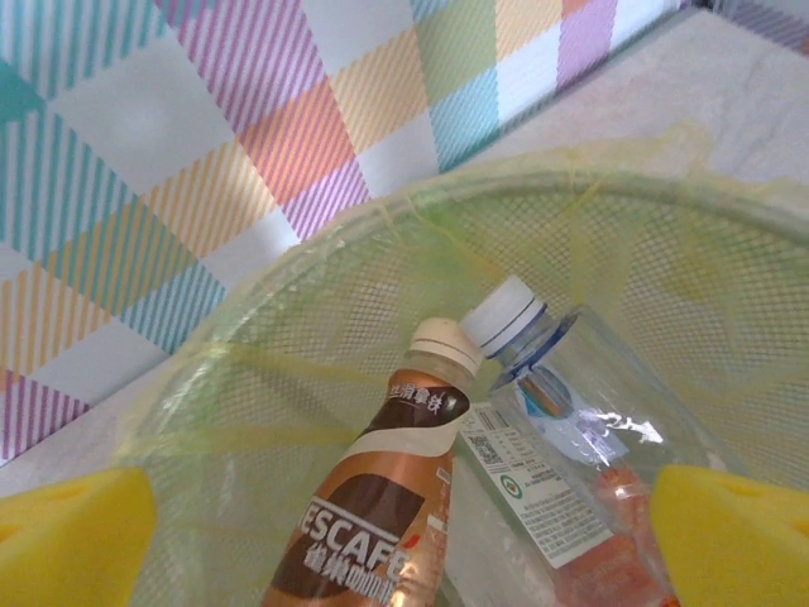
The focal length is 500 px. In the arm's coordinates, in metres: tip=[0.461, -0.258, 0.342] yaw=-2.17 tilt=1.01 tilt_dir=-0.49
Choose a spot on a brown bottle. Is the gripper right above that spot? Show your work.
Brown bottle: pixel (367, 544)
Where the gripper would land: (449, 546)
Offset right in the picture ≈ -0.026 m
Offset up in the picture ≈ -0.001 m
Picture right, in the arm's axes = (cos(yaw), sin(yaw)) = (cos(-2.17), sin(-2.17)) = (-0.564, -0.826)
Picture up, in the arm's axes = (-sin(yaw), cos(yaw)) = (0.826, -0.564)
Move = offset right * picture right + offset up * picture up = -0.026 * (-0.564, -0.826) + (-0.001) * (0.826, -0.564) = (0.014, 0.022) m
Target = tip + move = (0.461, -0.258) + (0.014, 0.022) = (0.475, -0.236) m
Distance to move = sqrt(0.014^2 + 0.022^2) = 0.026 m
Lined up (within 0.02 m)? 0.026 >= 0.02, so no
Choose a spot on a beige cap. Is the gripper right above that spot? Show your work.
Beige cap: pixel (439, 335)
Where the gripper would land: (449, 546)
Offset right in the picture ≈ 0.002 m
Offset up in the picture ≈ 0.081 m
Picture right, in the arm's axes = (cos(yaw), sin(yaw)) = (cos(-2.17), sin(-2.17)) = (-0.564, -0.826)
Picture up, in the arm's axes = (-sin(yaw), cos(yaw)) = (0.826, -0.564)
Move = offset right * picture right + offset up * picture up = 0.002 * (-0.564, -0.826) + 0.081 * (0.826, -0.564) = (0.066, -0.047) m
Target = tip + move = (0.461, -0.258) + (0.066, -0.047) = (0.527, -0.305) m
Distance to move = sqrt(0.066^2 + (-0.047)^2) = 0.081 m
Lined up (within 0.02 m)? 0.081 >= 0.02, so no
